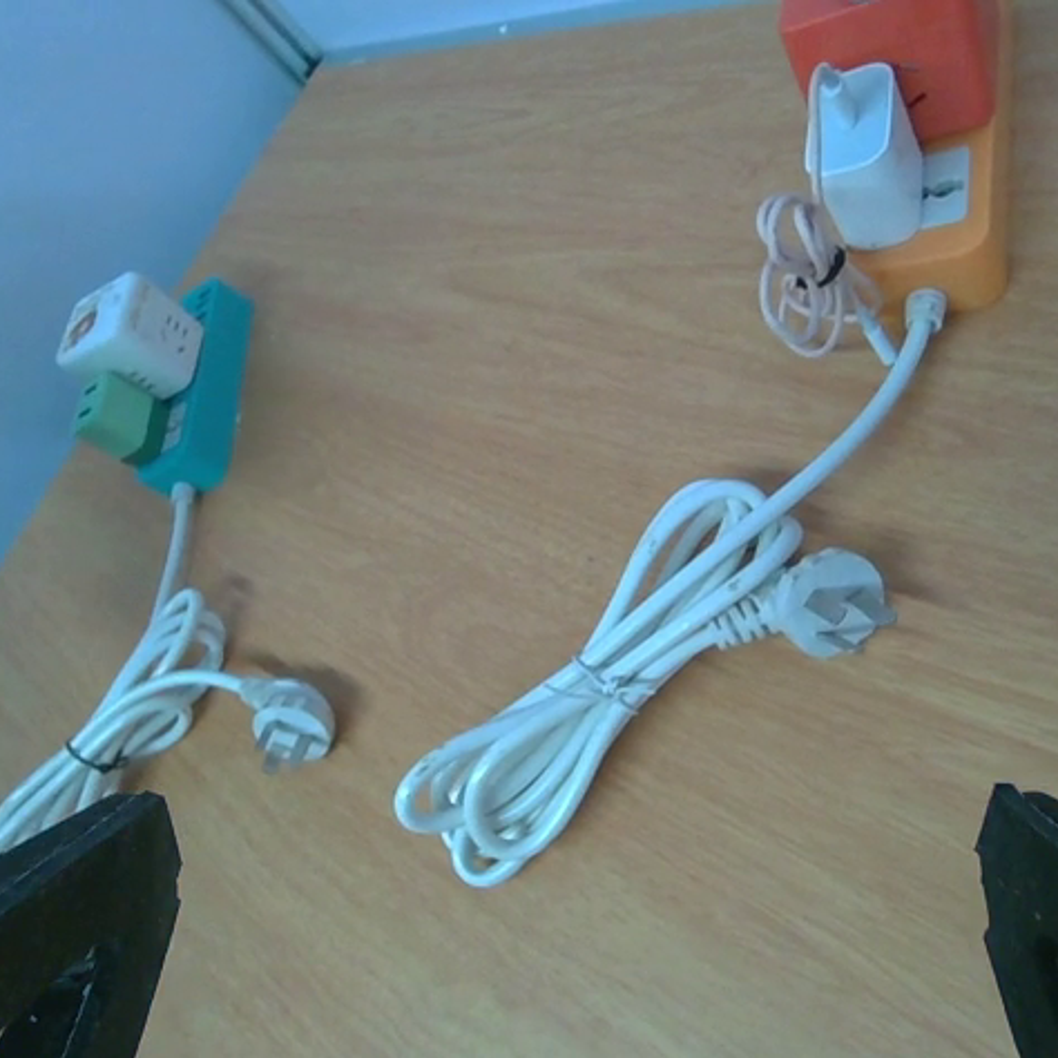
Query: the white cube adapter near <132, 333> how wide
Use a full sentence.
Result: Measured across, the white cube adapter near <132, 333> comes to 76 millimetres.
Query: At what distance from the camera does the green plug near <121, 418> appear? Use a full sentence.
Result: Measured from the camera, the green plug near <121, 418> is 513 millimetres away.
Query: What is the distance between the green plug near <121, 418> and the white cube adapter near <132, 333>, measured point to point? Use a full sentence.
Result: The distance separating the green plug near <121, 418> and the white cube adapter near <132, 333> is roughly 50 millimetres.
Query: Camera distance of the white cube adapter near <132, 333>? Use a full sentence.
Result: The camera sees the white cube adapter near <132, 333> at a depth of 508 millimetres.
